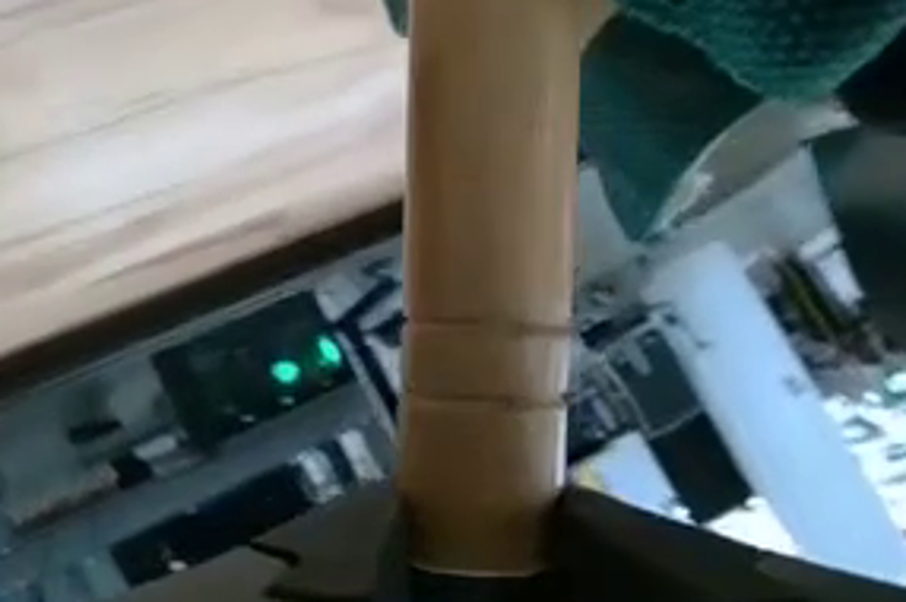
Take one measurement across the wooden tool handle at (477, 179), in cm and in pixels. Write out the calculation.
Actual size ≈ 1.6 cm
Edges: (409, 178), (574, 181)
Size in pixels = √((574 − 409)² + (181 − 178)²) = 165 px
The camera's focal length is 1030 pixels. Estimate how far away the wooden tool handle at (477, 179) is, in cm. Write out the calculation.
Depth = focal length × actual size ÷ size in pixels = 1030 × 1.6 ÷ 165 = 10.0 cm
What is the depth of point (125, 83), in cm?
31.6
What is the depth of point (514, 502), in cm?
9.9
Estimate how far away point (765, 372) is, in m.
5.751
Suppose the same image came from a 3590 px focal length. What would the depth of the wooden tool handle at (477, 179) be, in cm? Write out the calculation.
Depth = focal length × actual size ÷ size in pixels = 3590 × 1.6 ÷ 165 = 34.8 cm
